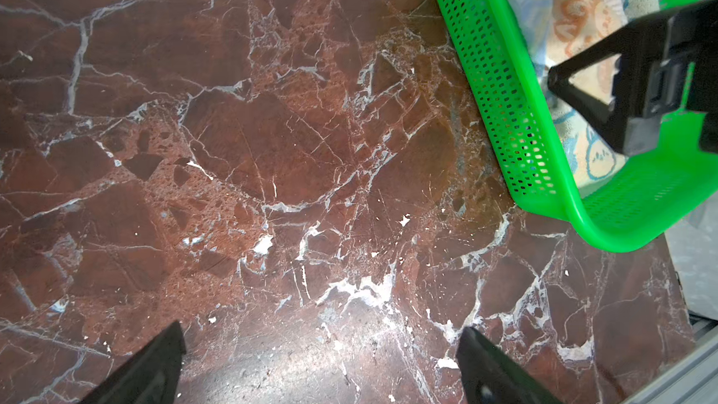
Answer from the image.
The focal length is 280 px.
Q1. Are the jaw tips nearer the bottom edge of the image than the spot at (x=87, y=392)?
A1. no

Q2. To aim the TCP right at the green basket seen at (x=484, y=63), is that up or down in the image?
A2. up

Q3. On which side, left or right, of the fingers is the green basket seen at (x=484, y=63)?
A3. right

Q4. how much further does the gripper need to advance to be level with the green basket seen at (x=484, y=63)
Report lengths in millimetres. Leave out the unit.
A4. 262

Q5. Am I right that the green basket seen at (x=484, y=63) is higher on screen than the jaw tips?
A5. yes

